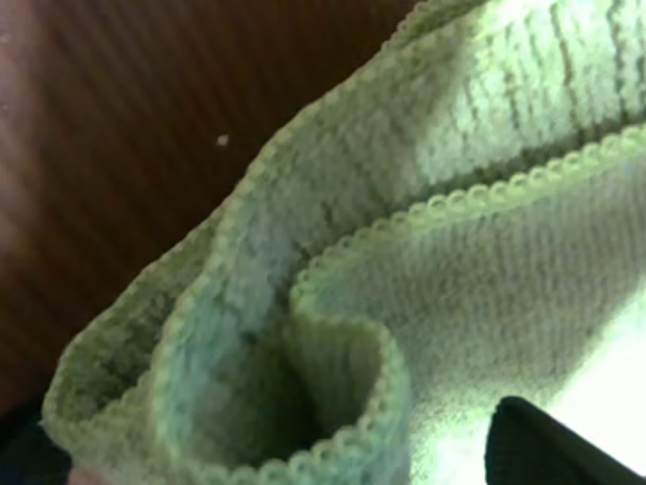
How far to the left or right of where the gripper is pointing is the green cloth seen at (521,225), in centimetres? 3.7 cm right or so.
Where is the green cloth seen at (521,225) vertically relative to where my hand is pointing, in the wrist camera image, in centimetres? Approximately 3.5 cm up.
